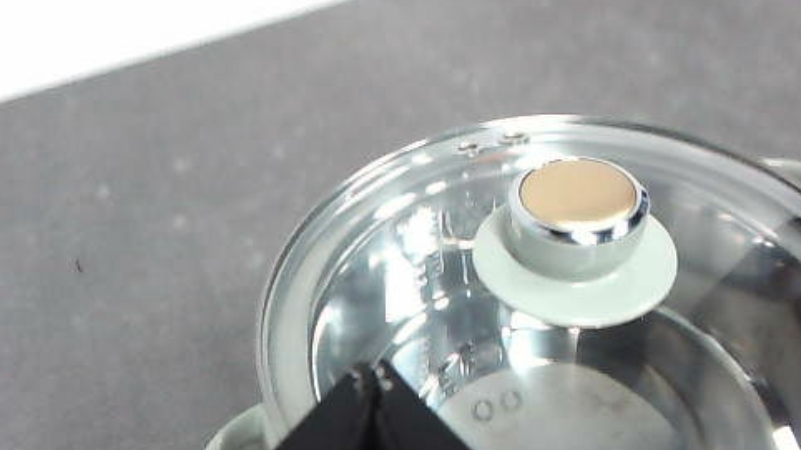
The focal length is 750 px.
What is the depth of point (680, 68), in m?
0.646
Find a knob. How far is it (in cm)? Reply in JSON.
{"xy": [579, 221], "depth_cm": 24.3}
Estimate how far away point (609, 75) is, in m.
0.649
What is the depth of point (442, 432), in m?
0.102
